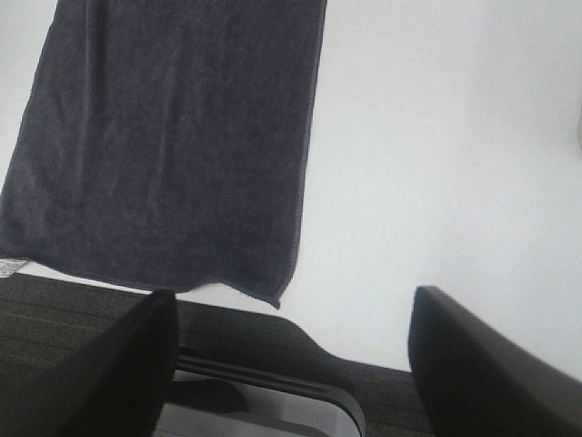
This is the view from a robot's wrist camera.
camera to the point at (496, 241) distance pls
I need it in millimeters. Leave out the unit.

369

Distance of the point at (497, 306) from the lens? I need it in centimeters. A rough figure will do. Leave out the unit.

36

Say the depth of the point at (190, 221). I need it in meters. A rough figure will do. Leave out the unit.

0.42

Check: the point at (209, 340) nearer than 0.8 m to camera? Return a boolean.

false

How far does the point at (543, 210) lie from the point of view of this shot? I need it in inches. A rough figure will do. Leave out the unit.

14

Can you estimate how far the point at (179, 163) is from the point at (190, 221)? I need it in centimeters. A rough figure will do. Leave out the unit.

6

